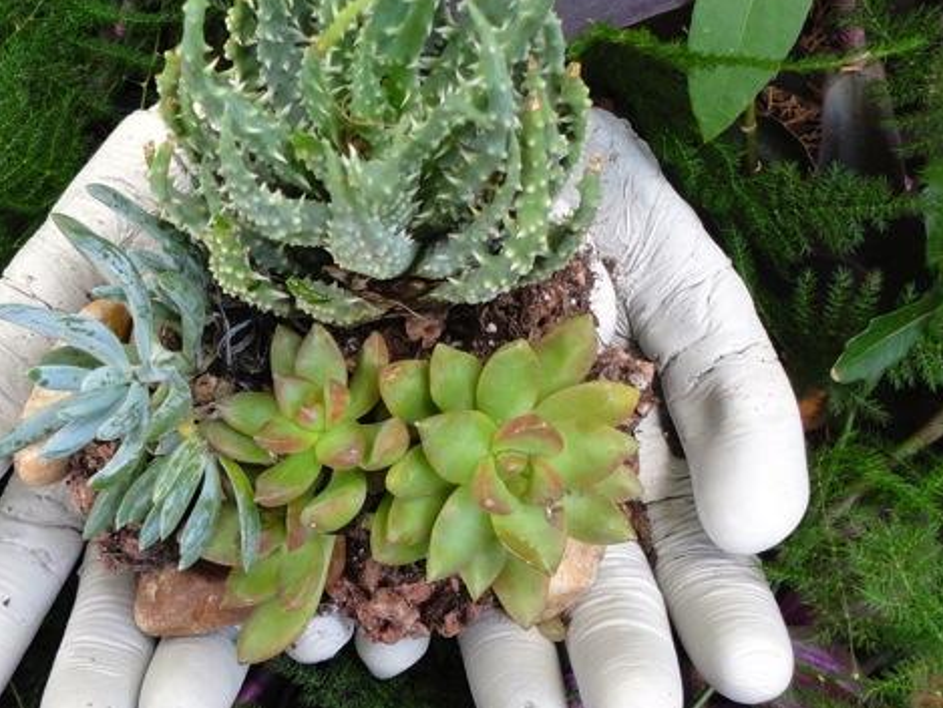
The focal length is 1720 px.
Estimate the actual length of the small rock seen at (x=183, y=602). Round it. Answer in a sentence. In real life, the small rock seen at (x=183, y=602) is about 0.03 m long.
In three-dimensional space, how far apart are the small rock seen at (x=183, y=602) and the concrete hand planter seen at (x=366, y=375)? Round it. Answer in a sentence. The actual distance between the small rock seen at (x=183, y=602) and the concrete hand planter seen at (x=366, y=375) is close to 0.08 m.
